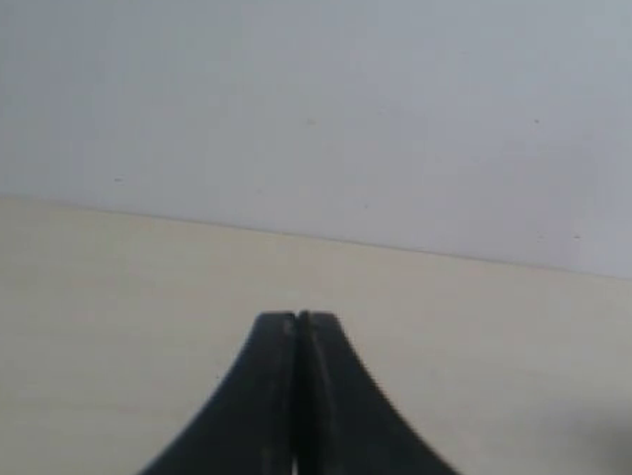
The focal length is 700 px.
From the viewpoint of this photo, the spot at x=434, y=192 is 72.2 centimetres away.
